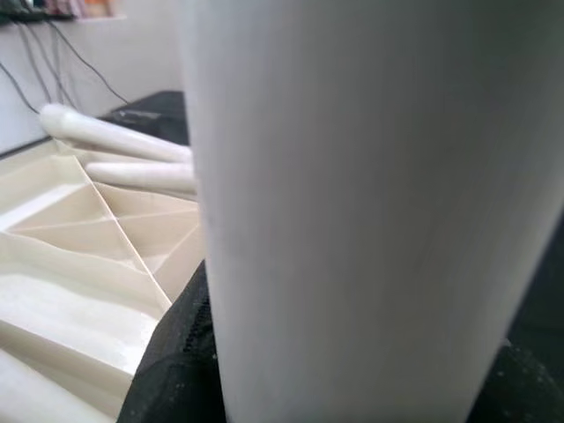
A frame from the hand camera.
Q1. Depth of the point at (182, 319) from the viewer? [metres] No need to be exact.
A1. 0.07 m

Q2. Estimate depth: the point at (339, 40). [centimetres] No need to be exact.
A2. 4 cm

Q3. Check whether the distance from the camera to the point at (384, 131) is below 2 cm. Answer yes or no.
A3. No

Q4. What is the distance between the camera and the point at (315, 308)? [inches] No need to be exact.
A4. 2 in

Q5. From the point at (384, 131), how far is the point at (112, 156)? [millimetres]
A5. 436 mm

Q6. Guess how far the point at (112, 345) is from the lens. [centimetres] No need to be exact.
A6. 22 cm

